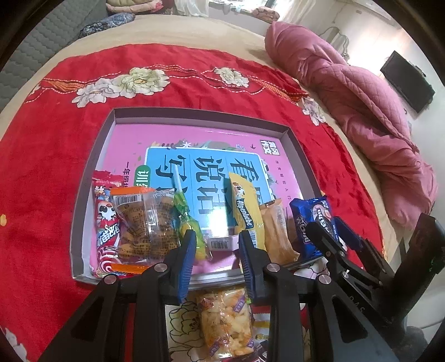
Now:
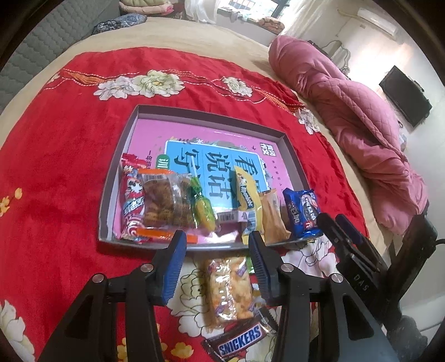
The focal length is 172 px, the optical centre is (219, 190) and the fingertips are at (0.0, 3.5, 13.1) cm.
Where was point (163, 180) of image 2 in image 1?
[137, 203]
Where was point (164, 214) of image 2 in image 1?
[139, 247]
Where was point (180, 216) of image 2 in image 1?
[159, 248]
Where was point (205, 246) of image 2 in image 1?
[195, 277]
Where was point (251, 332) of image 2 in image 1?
out of view
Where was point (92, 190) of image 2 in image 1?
[67, 215]
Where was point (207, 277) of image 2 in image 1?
[199, 314]
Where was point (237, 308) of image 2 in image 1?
[234, 345]
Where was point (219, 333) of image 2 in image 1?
out of view
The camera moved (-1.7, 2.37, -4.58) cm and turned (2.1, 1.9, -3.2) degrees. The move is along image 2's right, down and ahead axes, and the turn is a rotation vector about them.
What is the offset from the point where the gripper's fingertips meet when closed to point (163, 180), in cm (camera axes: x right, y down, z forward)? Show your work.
Match in image 1: (137, 203)
Lens distortion: too large to triangulate
Estimated depth ~ 18.6 cm
Right of the camera ~ -6.3 cm
Down from the camera ~ -1.2 cm
Offset = (right, down, depth) - fingertips = (-6.3, -1.2, 18.6) - (0.0, 3.5, 13.1) = (-6.3, -4.7, 5.5) cm
Between the fingers? no
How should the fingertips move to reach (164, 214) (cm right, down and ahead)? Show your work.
Match in image 1: (139, 247)
Lens distortion: too large to triangulate
Estimated depth ~ 17.1 cm
Right of the camera ~ -5.7 cm
Down from the camera ~ 2.4 cm
Offset = (right, down, depth) - fingertips = (-5.7, 2.4, 17.1) - (0.0, 3.5, 13.1) = (-5.7, -1.1, 4.0) cm
Between the fingers? no
